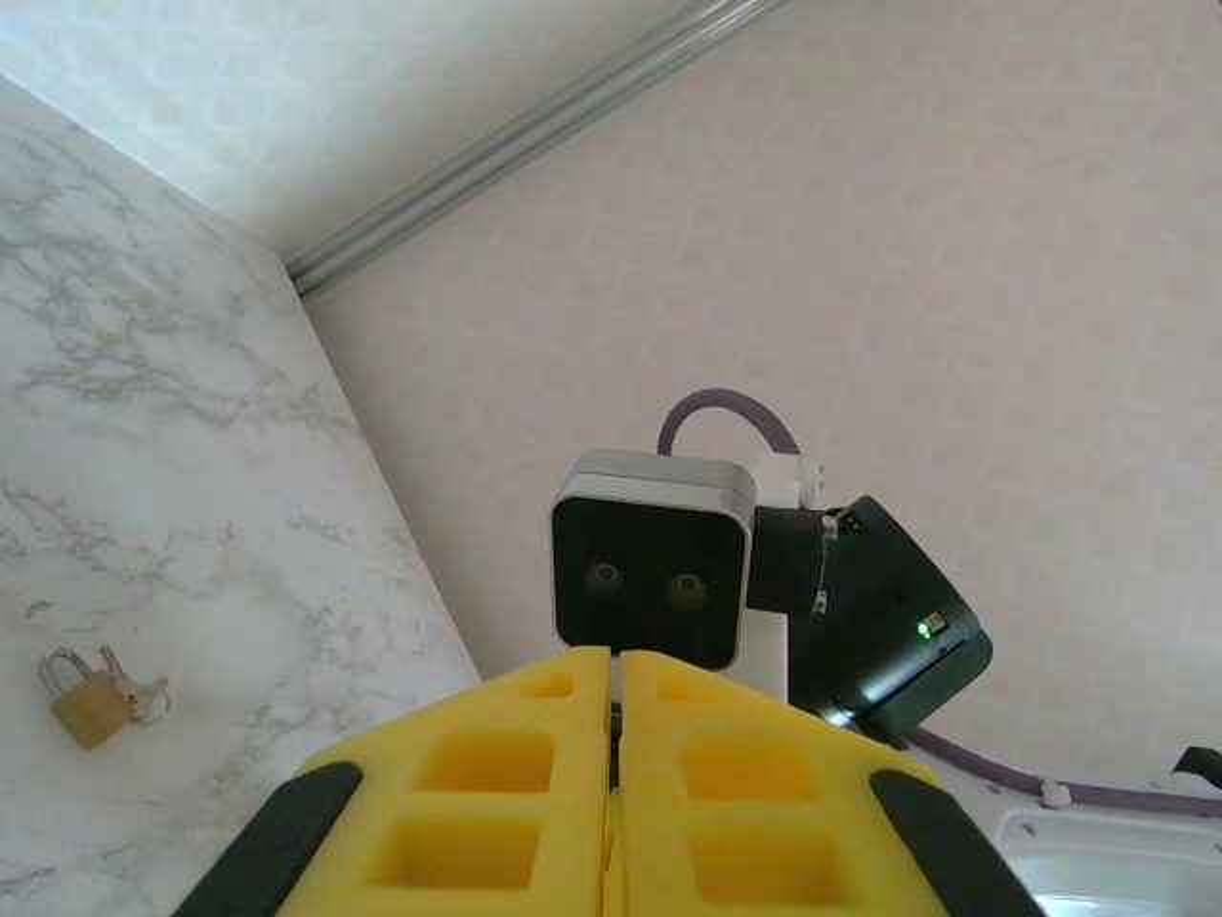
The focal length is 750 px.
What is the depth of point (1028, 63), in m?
0.745
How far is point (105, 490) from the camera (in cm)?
38.8
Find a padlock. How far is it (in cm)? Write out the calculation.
Location: (90, 707)
Opposite edges: (51, 652), (112, 733)
Size in pixels = √((112 - 51)² + (733 - 652)²) = 101 px
Real size ≈ 4.4 cm
Distance = focal length · real size / size in pixels = 750 · 4.4 / 101 = 32.7 cm
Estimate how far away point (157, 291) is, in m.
0.538
